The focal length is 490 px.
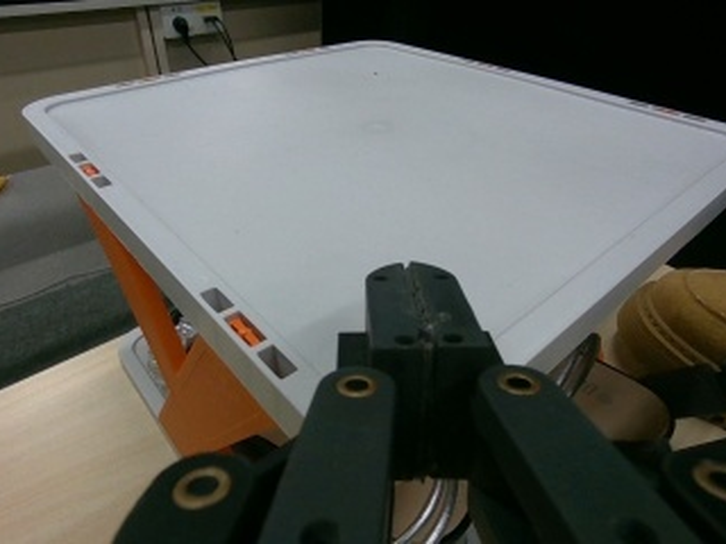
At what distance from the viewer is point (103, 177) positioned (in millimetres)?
173

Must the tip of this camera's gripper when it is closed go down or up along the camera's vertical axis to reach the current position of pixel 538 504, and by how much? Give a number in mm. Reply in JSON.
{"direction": "down", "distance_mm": 18}

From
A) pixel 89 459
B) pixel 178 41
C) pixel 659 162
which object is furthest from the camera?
pixel 178 41

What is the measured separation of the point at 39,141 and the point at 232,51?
1.31 metres

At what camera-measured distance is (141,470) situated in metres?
0.27

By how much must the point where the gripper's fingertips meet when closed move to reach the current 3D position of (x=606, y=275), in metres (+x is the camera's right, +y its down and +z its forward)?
(0.046, -0.007, 0.000)

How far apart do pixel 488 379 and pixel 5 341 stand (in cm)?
146.4

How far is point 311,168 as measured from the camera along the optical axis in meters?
0.18

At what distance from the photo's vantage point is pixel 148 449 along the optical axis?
279 millimetres

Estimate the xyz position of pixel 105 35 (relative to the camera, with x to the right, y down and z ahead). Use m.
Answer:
(-0.635, -0.585, 1.212)

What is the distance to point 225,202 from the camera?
0.536ft

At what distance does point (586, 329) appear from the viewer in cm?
10.4

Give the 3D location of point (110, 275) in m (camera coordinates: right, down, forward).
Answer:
(-0.734, 0.010, 1.431)

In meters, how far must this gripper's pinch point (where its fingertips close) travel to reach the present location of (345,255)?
0.03

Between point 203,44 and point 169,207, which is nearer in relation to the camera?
point 169,207

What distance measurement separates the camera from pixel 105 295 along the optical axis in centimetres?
135.7

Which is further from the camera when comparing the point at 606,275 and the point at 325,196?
the point at 325,196

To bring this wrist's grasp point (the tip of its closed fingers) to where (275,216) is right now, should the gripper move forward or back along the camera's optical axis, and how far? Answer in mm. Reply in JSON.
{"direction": "forward", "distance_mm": 43}

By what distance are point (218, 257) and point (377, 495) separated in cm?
9.9

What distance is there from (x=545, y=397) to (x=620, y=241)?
97mm

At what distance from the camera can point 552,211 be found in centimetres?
16.1

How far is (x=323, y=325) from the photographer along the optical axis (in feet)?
0.32

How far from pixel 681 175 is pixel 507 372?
6.07 inches

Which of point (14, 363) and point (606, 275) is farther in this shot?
point (14, 363)

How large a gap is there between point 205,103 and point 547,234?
0.18m

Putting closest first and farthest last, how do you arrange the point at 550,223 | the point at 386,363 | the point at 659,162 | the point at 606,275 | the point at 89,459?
the point at 386,363, the point at 606,275, the point at 550,223, the point at 659,162, the point at 89,459

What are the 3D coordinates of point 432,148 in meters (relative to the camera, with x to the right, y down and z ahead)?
(0.028, -0.051, 0.201)
